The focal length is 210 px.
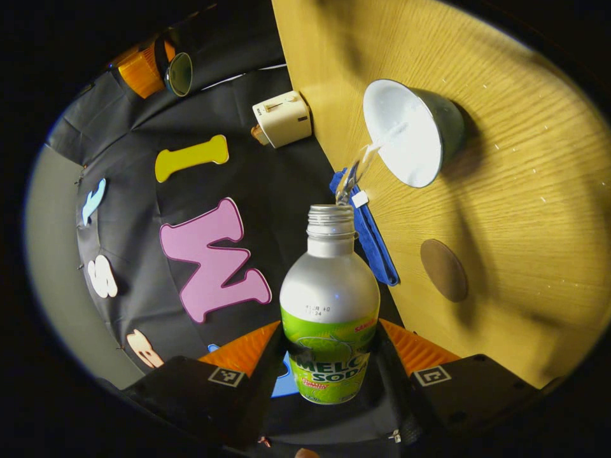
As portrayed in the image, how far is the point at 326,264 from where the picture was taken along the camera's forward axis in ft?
0.36

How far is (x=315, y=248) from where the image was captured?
114 mm

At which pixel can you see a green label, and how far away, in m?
[331,350], 0.099 m

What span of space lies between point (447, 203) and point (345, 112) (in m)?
0.25

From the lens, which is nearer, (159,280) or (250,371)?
(250,371)

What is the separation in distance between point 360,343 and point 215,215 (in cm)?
58.2

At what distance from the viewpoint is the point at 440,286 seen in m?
0.24

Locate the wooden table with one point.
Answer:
[526,190]

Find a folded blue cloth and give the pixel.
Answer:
(371, 242)

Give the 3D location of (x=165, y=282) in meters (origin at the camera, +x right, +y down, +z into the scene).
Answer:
(-0.500, 0.206, 0.570)

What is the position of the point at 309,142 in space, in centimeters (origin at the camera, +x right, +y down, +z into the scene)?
(0.7, -32.7, 62.5)

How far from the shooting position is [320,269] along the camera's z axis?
4.31 inches

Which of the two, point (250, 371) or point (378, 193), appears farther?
point (378, 193)

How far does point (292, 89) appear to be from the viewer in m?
0.59

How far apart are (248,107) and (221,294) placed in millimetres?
737

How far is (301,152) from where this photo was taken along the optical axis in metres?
0.62

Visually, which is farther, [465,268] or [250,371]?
[465,268]

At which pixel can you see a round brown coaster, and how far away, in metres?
(444,269), 0.214 metres

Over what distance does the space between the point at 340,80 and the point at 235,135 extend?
54.3cm

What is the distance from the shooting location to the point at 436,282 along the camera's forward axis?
24.7 cm

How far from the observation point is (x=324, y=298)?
0.329 ft

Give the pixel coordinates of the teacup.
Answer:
(412, 130)
